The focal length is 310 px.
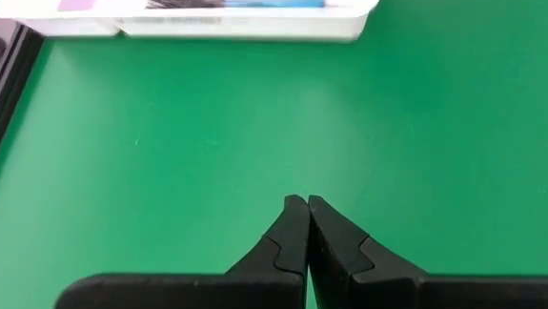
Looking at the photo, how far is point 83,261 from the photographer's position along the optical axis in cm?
27.1

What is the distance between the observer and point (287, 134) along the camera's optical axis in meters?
0.27

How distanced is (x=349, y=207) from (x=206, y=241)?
119mm

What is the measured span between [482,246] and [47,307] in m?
0.35

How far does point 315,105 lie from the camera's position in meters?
0.27

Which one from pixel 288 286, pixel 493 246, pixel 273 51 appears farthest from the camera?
pixel 273 51

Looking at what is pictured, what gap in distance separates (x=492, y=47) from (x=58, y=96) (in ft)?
1.38

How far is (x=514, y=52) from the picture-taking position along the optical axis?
246 millimetres

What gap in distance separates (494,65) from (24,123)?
0.46 meters

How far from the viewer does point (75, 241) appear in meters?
0.28

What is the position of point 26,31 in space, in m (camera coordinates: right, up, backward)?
(-0.282, 0.139, -0.356)

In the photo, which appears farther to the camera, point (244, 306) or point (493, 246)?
point (493, 246)

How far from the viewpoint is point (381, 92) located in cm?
25.9

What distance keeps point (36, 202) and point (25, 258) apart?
5.2 centimetres

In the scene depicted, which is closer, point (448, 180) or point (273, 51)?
point (448, 180)

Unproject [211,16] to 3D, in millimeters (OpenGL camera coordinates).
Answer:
(-54, 119, -269)

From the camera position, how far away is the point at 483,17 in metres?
0.26

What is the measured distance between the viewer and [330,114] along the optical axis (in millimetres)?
263

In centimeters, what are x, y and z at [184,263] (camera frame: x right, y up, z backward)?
(-7.3, -8.9, -25.1)

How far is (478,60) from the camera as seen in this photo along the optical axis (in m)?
0.25

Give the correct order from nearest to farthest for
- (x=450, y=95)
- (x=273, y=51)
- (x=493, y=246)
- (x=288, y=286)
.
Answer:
(x=288, y=286) < (x=493, y=246) < (x=450, y=95) < (x=273, y=51)

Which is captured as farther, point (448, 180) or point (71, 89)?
point (71, 89)

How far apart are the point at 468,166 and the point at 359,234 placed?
0.20 meters
